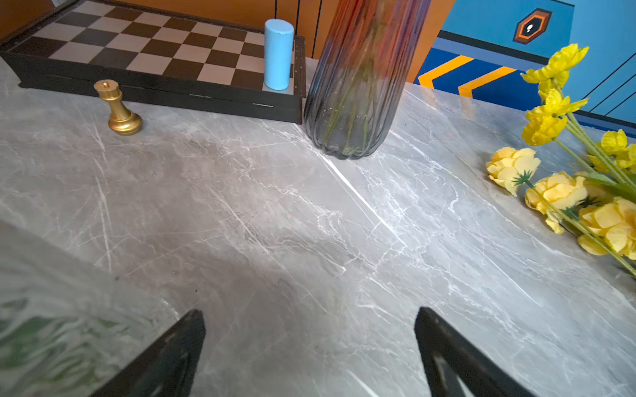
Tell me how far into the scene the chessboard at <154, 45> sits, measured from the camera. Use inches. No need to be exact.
roughly 11 in
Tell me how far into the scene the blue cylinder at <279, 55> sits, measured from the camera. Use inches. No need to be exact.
roughly 9 in
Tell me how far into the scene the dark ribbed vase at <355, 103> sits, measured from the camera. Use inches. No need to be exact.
roughly 9 in
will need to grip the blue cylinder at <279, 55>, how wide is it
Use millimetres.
roughly 28 mm
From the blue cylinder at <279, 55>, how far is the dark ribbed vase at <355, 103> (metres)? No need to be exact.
roughly 0.10 m
